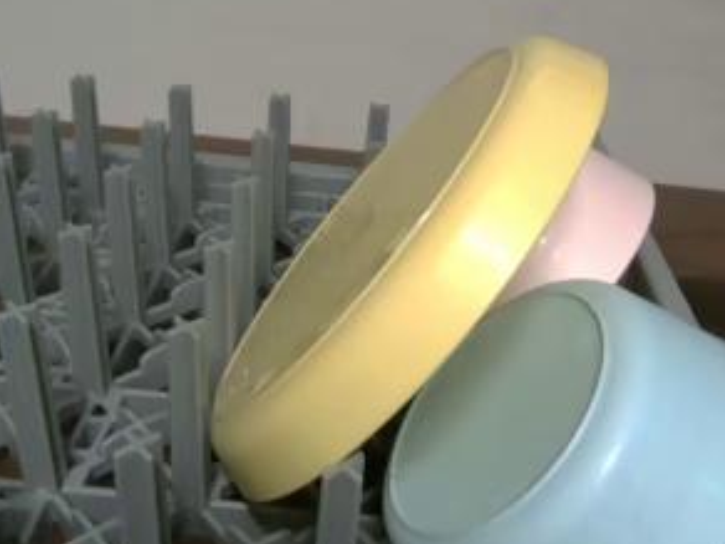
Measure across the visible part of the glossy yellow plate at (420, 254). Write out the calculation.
Physical span: about 15.7 cm
Edges: (231, 473), (582, 51)
Span in the image = sqrt((582 - 231)^2 + (473 - 51)^2) = 549 px
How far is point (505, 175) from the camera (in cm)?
19.5
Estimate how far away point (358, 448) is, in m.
0.207
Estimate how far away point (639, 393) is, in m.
0.196
